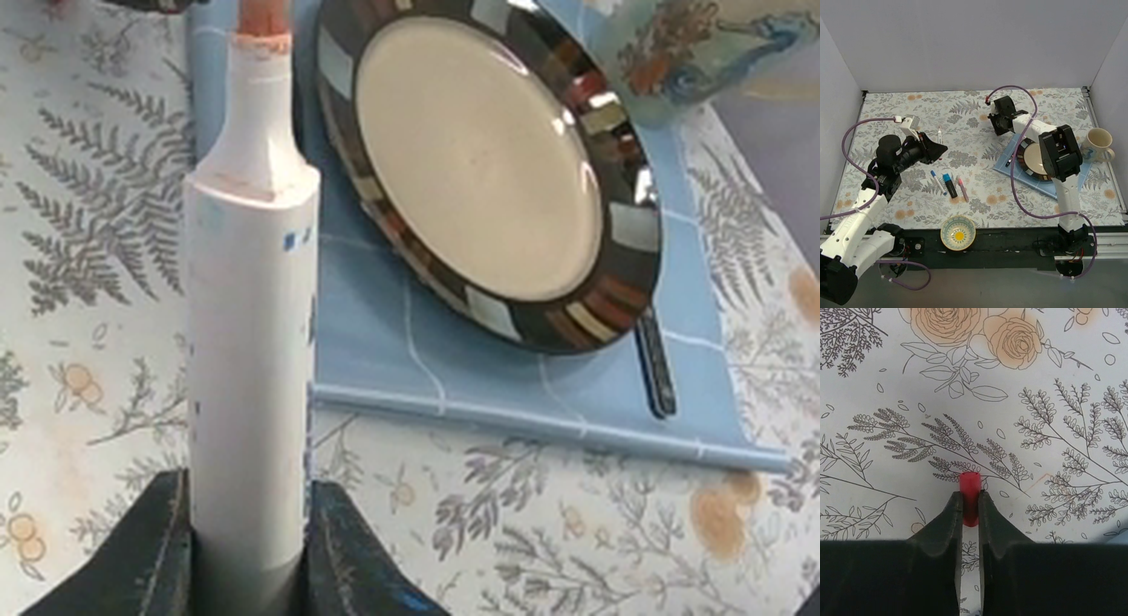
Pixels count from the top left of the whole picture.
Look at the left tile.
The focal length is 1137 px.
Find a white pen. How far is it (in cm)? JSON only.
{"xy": [249, 327], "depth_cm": 10.4}
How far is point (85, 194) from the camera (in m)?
0.443
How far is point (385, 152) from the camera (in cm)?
52.9
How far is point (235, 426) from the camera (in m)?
0.109
